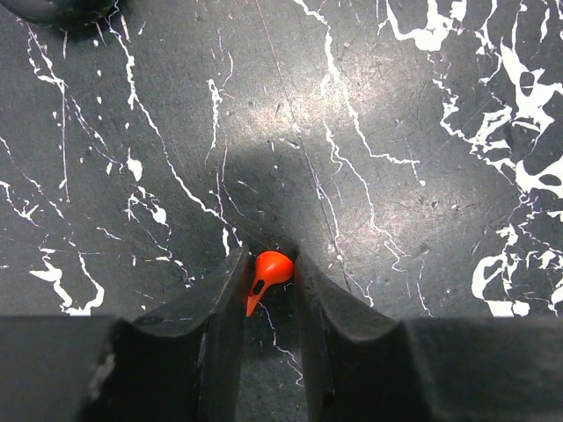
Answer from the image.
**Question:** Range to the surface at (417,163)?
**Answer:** It's 146 mm away.

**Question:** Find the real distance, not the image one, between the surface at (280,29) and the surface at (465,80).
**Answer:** I get 79 mm.

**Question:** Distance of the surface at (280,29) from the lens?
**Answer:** It's about 136 mm away.

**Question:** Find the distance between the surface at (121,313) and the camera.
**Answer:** It's about 155 mm away.

